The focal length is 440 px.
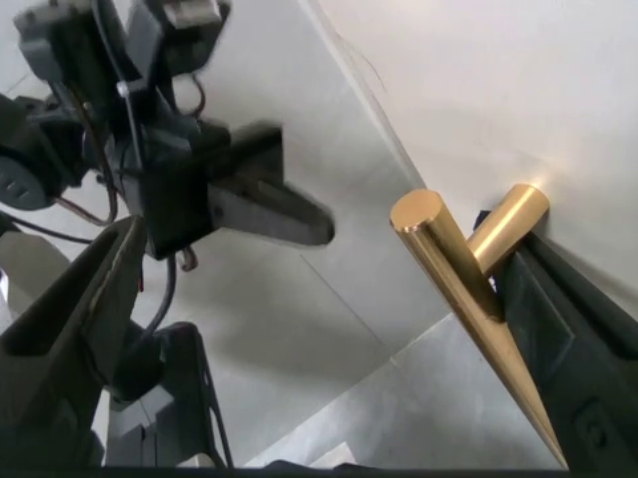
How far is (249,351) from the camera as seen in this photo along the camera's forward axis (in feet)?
2.494

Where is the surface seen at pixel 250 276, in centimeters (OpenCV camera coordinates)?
(-11.1, 6.0, 68.5)

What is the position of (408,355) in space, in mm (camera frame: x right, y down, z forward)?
(168, 222, 851)

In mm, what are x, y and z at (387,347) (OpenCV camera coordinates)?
(128, 207, 852)

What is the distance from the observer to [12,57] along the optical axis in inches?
18.43

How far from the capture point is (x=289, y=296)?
2.392 ft

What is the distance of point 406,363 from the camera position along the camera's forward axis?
846 mm

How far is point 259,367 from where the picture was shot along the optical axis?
0.784 meters

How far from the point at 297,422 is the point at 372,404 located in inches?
6.58

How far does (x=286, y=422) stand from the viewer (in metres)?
0.874

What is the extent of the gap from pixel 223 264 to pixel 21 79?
0.356 m

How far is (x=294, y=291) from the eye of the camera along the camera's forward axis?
728 millimetres

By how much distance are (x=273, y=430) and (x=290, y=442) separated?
0.166ft

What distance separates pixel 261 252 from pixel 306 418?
0.414m

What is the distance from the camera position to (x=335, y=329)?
795 mm

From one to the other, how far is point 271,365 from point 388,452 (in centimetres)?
24.8

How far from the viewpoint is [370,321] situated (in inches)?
31.91

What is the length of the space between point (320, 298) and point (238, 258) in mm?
169
